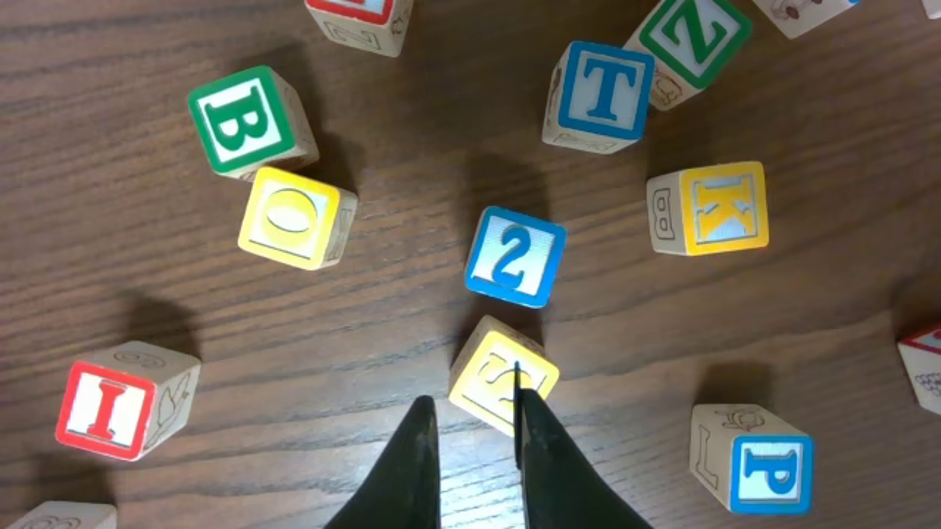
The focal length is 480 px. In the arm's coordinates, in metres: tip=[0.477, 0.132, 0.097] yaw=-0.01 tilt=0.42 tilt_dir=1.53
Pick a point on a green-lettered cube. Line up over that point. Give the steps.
Green-lettered cube: pixel (694, 31)
Going straight down, the gripper lands at: (463, 357)
Error right in the image ≈ 0.079 m
Error up in the image ≈ 0.113 m
Image right, in the arm's axes = (cos(yaw), sin(yaw)) = (cos(-0.01), sin(-0.01)) = (1.000, -0.010)
Image up, in the arm's axes = (-sin(yaw), cos(yaw)) = (0.010, 1.000)
Move = error right · image right + error up · image up = 0.079 · (1.000, -0.010) + 0.113 · (0.010, 1.000) = (0.080, 0.112) m
New position = tip + move = (0.477, 0.132) + (0.080, 0.112) = (0.557, 0.244) m
Length of the move = √(0.080² + 0.112²) = 0.138 m
Already lined up (within 0.02 m)? 0.138 ≥ 0.02, so no
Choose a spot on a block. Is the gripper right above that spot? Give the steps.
Block: pixel (246, 110)
Going straight down, the gripper lands at: (463, 357)
Error right in the image ≈ -0.074 m
Error up in the image ≈ 0.085 m
Image right, in the arm's axes = (cos(yaw), sin(yaw)) = (cos(-0.01), sin(-0.01)) = (1.000, -0.010)
Image up, in the arm's axes = (-sin(yaw), cos(yaw)) = (0.010, 1.000)
Move = error right · image right + error up · image up = -0.074 · (1.000, -0.010) + 0.085 · (0.010, 1.000) = (-0.073, 0.086) m
New position = tip + move = (0.477, 0.132) + (-0.073, 0.086) = (0.404, 0.218) m
Length of the move = √((-0.073)² + 0.086²) = 0.113 m
Lined up (within 0.02 m)? 0.113 ≥ 0.02, so no
